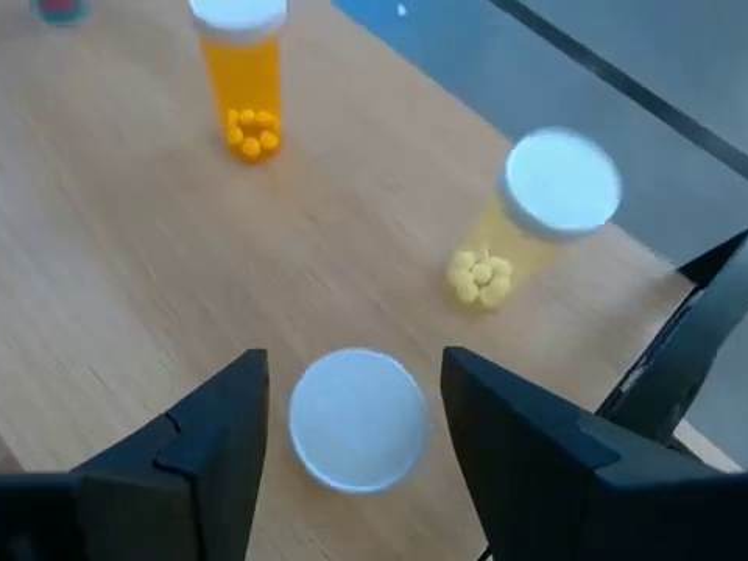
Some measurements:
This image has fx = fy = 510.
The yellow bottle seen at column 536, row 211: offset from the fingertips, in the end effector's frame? right 0.038 m, up 0.031 m, forward 0.014 m
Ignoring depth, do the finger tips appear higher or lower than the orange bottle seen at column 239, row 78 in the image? lower
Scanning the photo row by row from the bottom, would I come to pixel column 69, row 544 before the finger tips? yes
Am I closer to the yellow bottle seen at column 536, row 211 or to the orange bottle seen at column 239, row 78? the yellow bottle
